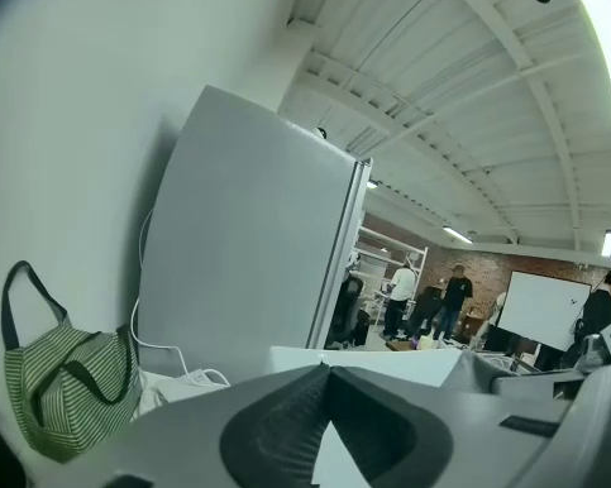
please estimate depth for the point at (492, 285)
In m, please. -> 3.48 metres
From the camera's point of view, is the point at (435, 185) or the point at (442, 211) farther away? -> the point at (442, 211)
Depth-wise, how much farther is the point at (462, 328) than the point at (242, 130) (m)? -> 3.26 metres
